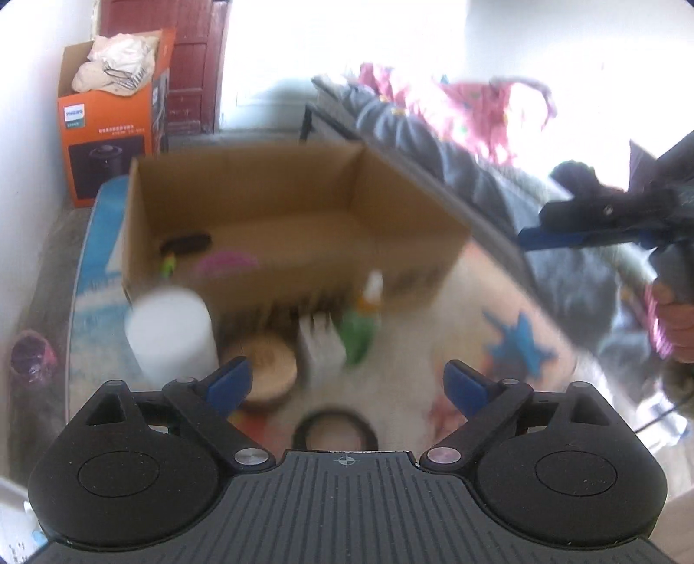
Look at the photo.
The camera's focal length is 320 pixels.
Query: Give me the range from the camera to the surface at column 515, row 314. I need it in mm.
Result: 400 mm.
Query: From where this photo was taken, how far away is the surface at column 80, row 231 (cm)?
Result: 93.5 cm.
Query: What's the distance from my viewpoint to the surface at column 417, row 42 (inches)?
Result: 70.6 in.
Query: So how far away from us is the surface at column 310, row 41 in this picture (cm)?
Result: 158.2 cm.
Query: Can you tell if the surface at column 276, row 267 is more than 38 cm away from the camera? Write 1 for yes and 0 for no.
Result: 0
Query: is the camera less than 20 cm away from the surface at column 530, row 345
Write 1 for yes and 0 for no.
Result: 0
